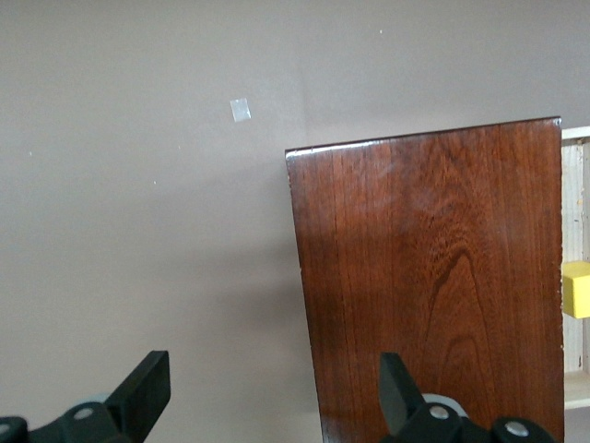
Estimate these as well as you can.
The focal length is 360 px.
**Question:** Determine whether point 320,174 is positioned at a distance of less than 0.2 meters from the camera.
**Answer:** No

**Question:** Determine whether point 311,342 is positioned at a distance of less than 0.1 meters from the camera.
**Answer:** No

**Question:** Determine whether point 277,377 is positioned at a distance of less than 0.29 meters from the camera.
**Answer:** No

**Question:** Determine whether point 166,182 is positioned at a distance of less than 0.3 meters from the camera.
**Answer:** No

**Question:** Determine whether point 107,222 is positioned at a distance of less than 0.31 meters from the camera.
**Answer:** No

